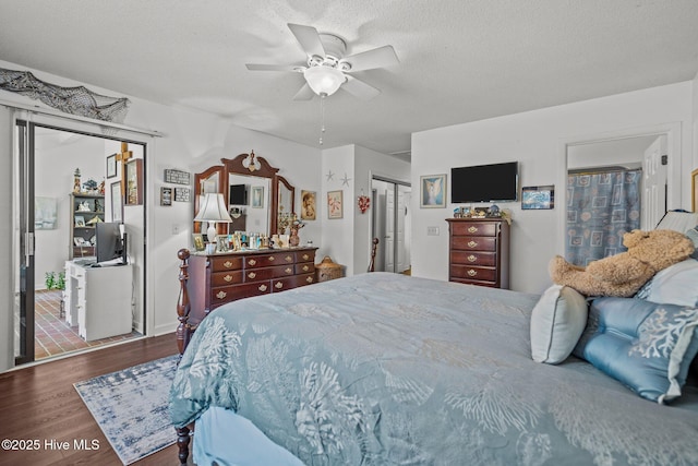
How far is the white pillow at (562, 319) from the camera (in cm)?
105.5
